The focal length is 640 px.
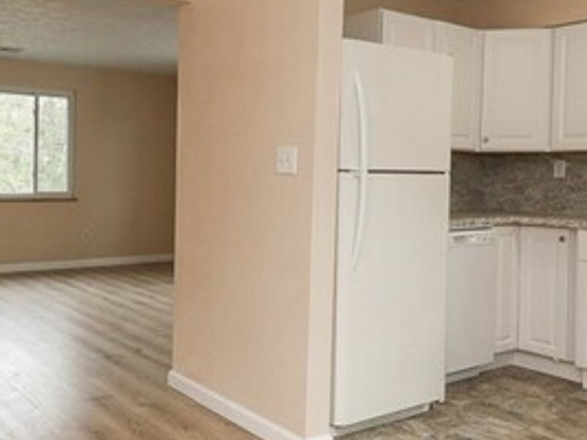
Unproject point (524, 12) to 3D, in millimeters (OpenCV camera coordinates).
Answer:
(1473, -1380, 4401)

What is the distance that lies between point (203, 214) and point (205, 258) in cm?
23

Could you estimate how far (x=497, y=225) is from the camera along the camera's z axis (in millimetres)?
4150

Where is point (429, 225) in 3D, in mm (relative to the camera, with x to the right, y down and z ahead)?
(630, 12, 3273)

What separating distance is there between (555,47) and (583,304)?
5.18ft

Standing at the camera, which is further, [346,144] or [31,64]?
[31,64]

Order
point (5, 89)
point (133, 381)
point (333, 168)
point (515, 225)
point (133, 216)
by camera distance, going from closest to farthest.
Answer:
point (333, 168)
point (133, 381)
point (515, 225)
point (5, 89)
point (133, 216)

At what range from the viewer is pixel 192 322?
340 cm

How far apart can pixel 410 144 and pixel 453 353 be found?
138 cm

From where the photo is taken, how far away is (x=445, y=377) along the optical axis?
374 centimetres

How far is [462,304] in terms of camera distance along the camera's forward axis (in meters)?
3.92

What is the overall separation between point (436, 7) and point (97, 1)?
2.41 metres

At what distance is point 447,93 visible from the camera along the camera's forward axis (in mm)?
3266

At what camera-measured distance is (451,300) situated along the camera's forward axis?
383 centimetres

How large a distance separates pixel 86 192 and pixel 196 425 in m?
5.05

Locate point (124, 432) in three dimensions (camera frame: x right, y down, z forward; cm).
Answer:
(-78, 95, 289)

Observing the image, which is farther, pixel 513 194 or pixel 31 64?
pixel 31 64

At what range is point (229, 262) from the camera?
3.15 meters

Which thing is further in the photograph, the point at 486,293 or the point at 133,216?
the point at 133,216

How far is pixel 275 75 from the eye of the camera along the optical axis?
9.33 feet

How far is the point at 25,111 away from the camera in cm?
689

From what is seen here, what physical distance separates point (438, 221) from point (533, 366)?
1.56m

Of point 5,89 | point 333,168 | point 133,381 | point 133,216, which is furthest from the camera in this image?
point 133,216
